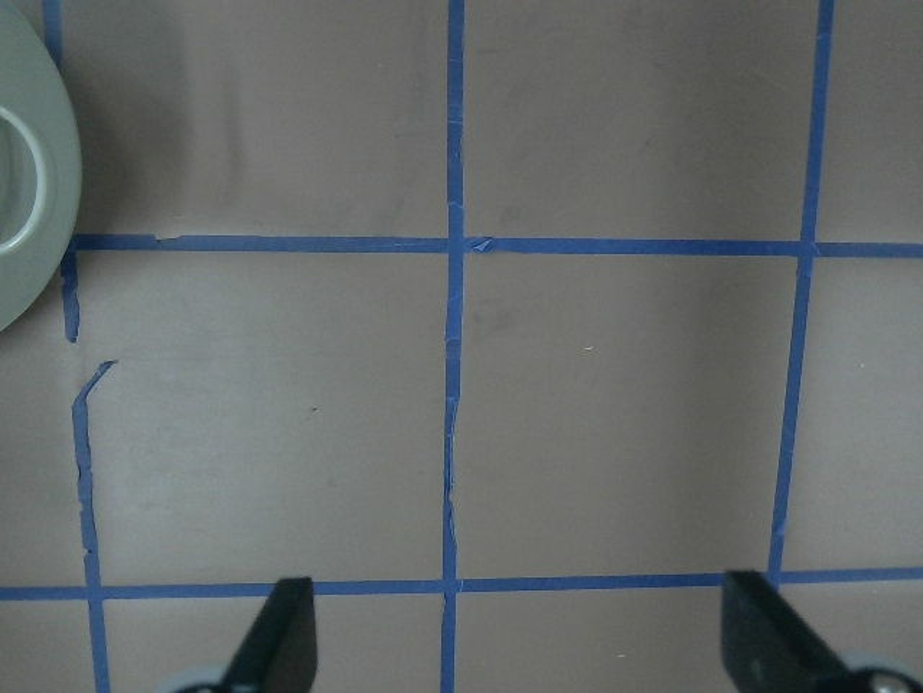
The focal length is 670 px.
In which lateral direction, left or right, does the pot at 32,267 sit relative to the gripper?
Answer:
left
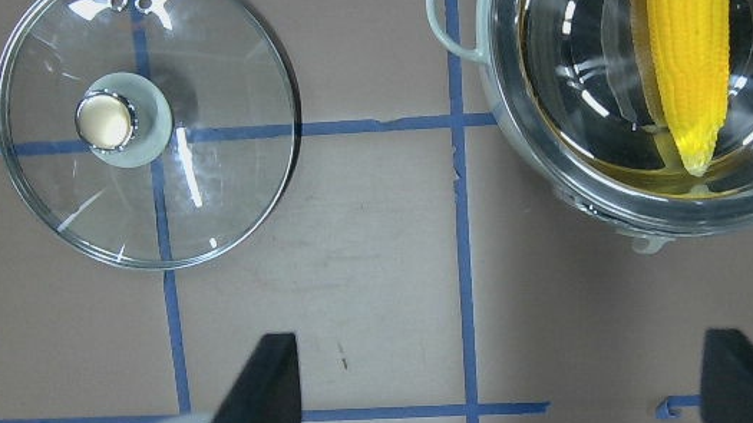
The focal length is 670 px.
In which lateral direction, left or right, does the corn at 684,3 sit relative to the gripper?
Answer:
right
